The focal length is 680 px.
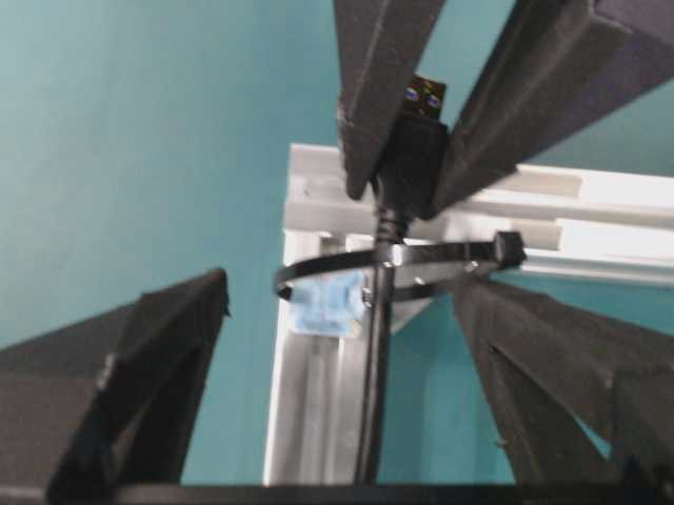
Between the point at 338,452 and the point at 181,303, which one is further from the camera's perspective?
the point at 338,452

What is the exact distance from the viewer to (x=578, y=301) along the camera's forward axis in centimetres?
23.4

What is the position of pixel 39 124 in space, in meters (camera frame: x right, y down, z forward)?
(-0.103, -0.049, 0.241)

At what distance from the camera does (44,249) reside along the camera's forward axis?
229 millimetres

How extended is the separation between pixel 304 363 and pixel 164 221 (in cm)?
7.6

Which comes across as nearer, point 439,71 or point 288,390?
point 288,390

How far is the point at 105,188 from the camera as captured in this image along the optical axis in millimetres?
236

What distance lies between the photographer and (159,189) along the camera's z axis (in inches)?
9.32

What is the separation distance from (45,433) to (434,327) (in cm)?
17.4

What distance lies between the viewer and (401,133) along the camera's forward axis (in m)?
0.137

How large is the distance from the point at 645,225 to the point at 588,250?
0.022 meters

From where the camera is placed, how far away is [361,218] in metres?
0.207

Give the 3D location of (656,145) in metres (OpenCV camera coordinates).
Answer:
(0.119, -0.043, 0.251)

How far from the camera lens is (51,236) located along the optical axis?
230 mm

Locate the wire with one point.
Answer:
(378, 347)

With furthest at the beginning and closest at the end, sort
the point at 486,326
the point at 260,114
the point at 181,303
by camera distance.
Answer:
1. the point at 260,114
2. the point at 486,326
3. the point at 181,303

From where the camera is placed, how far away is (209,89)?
9.77 inches

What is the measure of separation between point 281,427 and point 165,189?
95mm
